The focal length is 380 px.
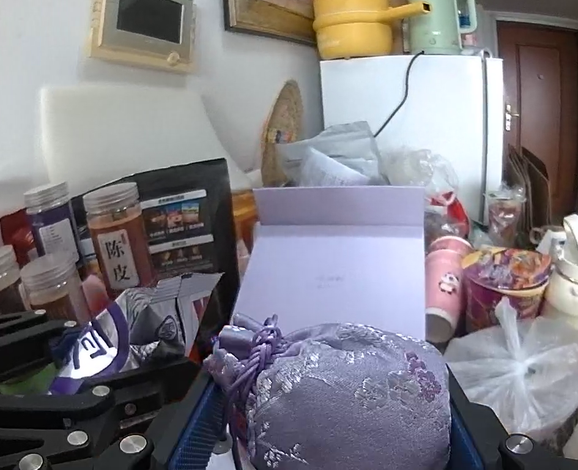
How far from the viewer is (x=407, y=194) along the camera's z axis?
0.451 m

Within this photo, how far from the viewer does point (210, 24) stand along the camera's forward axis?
0.705 meters

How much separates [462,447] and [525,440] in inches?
0.62

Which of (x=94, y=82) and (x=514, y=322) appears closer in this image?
(x=514, y=322)

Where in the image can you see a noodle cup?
[506,291]

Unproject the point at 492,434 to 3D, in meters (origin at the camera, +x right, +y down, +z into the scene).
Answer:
(0.047, 0.047, 0.071)

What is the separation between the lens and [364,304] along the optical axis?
408mm

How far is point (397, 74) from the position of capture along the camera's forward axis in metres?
0.914

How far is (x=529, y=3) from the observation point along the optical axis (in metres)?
2.351

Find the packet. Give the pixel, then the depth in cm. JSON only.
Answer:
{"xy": [139, 334], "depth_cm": 14.6}

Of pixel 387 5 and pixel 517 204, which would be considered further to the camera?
pixel 387 5

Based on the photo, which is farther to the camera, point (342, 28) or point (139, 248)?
point (342, 28)

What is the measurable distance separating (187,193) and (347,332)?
380 millimetres

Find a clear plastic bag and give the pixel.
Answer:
[518,371]

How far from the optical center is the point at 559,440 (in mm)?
283

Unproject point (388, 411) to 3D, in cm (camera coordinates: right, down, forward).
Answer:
(2.3, 4.1, 7.9)

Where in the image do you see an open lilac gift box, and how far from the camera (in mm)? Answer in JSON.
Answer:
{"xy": [335, 291], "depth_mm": 429}

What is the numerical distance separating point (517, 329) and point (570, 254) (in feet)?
0.537

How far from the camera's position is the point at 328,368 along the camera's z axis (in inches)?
3.44

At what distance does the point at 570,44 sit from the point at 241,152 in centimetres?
365.0

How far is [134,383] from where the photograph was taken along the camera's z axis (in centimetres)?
13.0

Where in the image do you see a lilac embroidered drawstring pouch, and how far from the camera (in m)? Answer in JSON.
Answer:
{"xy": [353, 426], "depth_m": 0.078}
